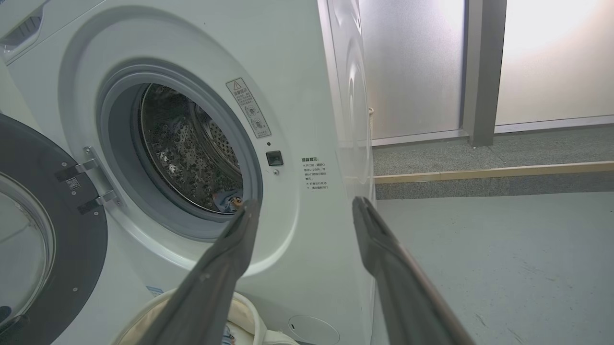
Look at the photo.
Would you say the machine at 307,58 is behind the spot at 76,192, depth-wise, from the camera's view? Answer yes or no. No
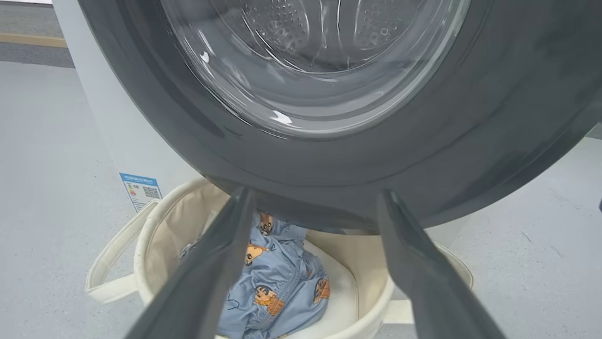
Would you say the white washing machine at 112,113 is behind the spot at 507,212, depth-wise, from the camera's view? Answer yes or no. No
